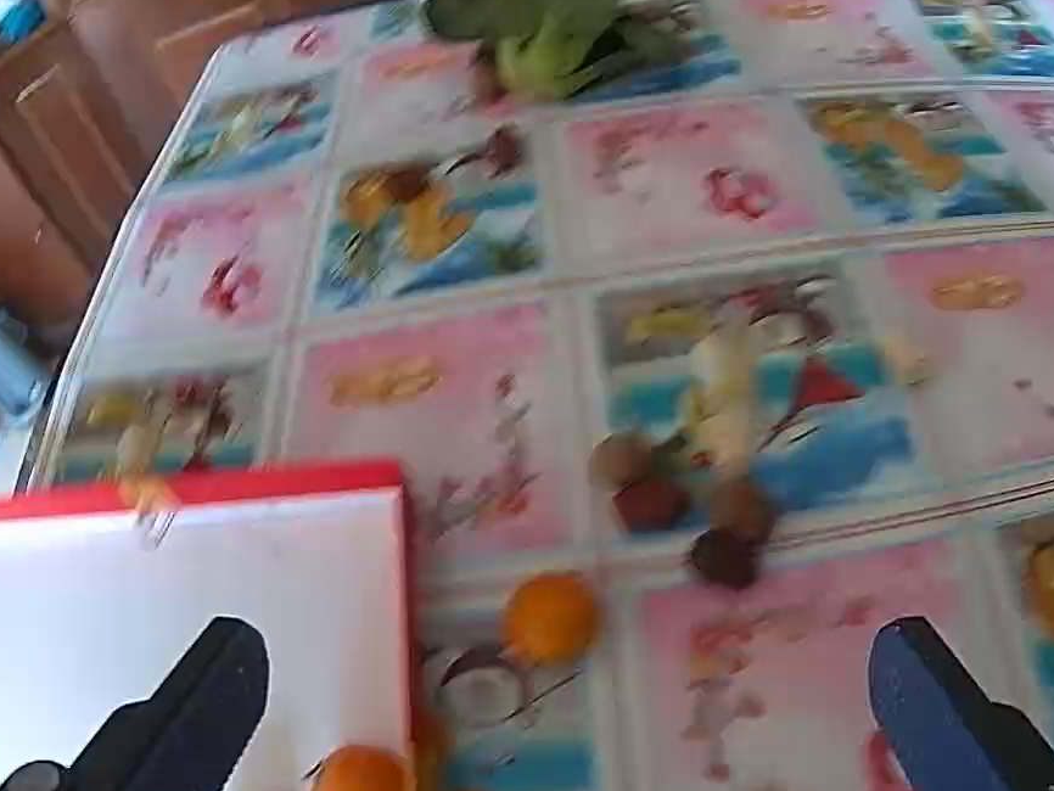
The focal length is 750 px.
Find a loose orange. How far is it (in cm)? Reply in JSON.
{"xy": [549, 617], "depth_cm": 24.2}
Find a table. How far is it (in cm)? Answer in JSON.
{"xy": [999, 368], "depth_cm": 29.7}
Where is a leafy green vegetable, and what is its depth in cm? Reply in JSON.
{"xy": [544, 26], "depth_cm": 41.1}
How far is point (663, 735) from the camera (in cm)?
23.6
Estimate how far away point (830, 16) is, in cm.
47.5
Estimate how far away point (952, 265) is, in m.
0.332
